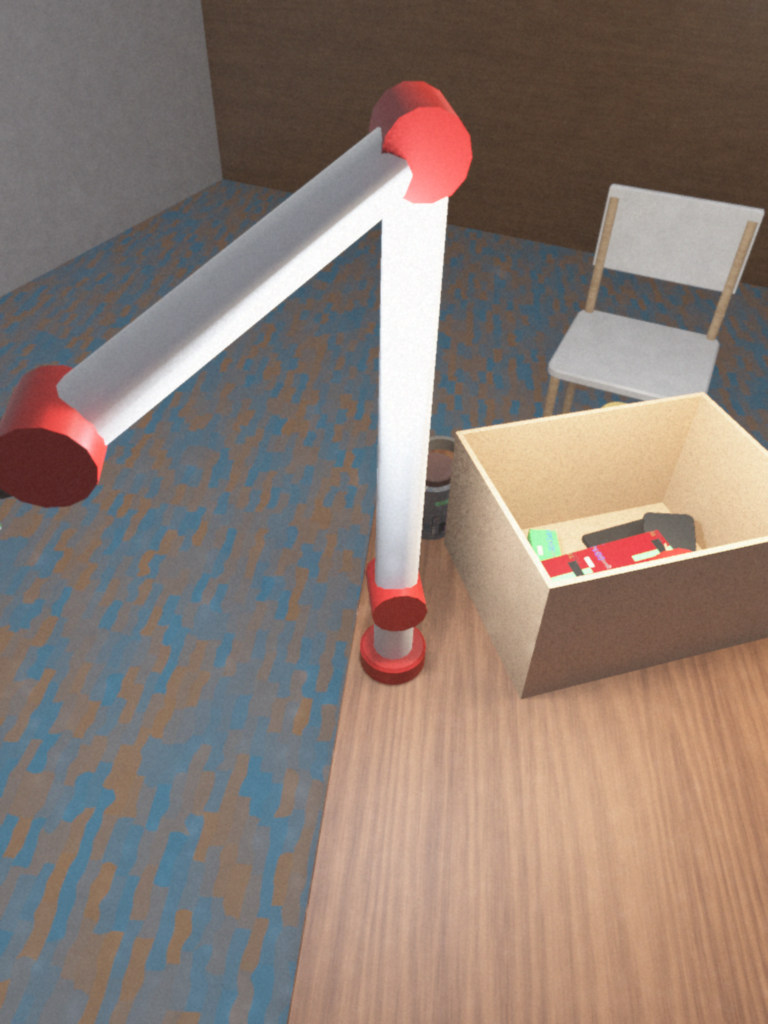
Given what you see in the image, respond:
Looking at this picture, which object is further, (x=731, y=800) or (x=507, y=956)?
(x=731, y=800)

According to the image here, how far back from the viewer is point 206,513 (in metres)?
2.315

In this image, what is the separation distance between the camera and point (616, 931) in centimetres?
76.6

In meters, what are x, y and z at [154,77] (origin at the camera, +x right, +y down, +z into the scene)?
(-1.175, -2.224, 3.772)

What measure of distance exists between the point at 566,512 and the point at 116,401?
859 mm

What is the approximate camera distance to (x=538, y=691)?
0.968 m

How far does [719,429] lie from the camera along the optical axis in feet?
3.567

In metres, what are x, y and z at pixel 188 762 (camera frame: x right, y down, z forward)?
(-0.451, 0.577, 1.698)

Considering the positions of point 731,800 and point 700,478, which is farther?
point 700,478

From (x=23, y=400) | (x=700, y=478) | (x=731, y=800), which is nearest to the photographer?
(x=23, y=400)

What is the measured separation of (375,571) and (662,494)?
1.993 feet

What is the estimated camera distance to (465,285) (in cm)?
352.2

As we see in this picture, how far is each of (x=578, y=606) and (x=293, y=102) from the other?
4.005 meters

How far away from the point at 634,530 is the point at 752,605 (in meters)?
0.250

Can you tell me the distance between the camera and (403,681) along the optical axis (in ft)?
3.198

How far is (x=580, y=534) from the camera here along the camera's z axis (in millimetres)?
1196

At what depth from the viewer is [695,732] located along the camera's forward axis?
0.938 m

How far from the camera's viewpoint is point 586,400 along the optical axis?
282.5 cm

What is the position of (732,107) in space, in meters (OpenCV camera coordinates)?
(1.509, -1.752, 3.192)

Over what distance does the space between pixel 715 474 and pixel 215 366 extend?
224.0cm

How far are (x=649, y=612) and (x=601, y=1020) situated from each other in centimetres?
43.5

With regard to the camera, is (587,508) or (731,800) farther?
(587,508)

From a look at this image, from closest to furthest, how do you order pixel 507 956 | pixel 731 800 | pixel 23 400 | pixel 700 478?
pixel 23 400, pixel 507 956, pixel 731 800, pixel 700 478
